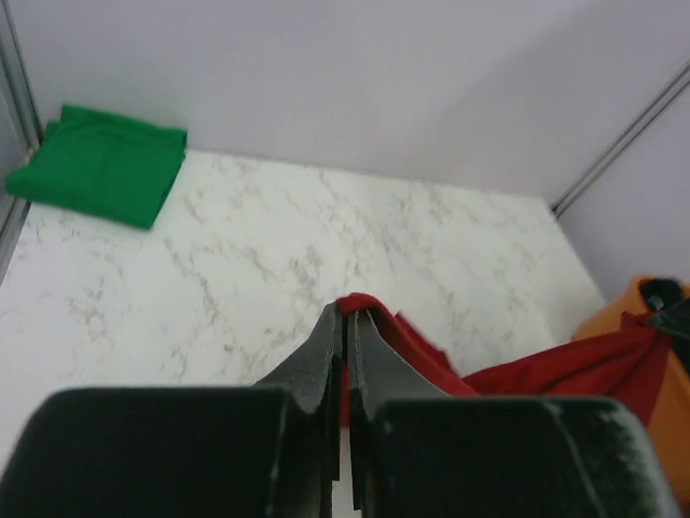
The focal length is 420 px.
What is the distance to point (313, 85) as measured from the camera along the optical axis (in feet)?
2.477

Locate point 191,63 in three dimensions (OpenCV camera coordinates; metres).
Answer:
(-0.261, -0.324, 0.685)

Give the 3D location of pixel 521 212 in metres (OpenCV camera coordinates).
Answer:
(0.425, -0.122, 1.051)

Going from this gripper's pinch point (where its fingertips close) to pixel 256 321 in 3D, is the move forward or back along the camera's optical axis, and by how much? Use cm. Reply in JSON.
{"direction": "forward", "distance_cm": 48.3}

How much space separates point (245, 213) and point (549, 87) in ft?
2.130

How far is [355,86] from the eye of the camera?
77.1 cm

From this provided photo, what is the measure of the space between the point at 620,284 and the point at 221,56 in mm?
972

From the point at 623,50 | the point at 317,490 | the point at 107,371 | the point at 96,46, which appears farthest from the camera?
the point at 623,50

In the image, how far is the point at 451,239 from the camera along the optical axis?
2.945 feet

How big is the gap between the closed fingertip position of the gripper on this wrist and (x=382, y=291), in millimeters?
600

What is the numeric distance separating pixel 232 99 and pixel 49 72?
0.281 meters

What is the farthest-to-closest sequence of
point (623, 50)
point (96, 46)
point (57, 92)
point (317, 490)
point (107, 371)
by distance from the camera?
point (623, 50), point (57, 92), point (96, 46), point (107, 371), point (317, 490)

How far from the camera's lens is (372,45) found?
0.714 meters

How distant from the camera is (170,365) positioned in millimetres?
553

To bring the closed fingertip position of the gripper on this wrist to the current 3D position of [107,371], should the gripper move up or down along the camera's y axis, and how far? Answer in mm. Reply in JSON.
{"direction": "down", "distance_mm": 120}

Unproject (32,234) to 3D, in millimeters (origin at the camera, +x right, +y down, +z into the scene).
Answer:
(-460, -38, 603)

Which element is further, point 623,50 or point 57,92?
point 623,50

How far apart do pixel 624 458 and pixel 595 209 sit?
1188mm

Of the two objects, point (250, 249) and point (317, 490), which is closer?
point (317, 490)

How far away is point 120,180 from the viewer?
2.204 feet

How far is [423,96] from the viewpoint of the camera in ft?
2.656

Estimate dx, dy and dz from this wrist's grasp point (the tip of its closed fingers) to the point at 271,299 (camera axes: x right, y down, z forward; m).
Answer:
(-0.124, 0.042, 0.515)

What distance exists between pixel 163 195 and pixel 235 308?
0.235m

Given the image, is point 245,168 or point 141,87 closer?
point 141,87

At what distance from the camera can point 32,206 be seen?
63.0 cm

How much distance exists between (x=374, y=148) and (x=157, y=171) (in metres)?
0.427

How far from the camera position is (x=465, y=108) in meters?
0.849
